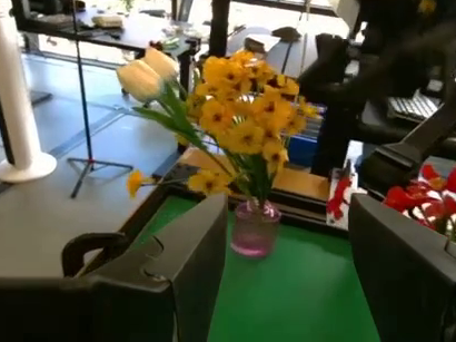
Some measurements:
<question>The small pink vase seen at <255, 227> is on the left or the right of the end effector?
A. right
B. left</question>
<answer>B. left</answer>
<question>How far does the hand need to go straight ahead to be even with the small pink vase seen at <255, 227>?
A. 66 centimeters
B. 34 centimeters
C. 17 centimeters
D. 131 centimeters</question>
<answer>B. 34 centimeters</answer>
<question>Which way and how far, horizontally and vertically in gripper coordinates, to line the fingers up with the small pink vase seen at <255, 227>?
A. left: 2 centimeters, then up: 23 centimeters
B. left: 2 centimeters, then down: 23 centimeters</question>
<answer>B. left: 2 centimeters, then down: 23 centimeters</answer>
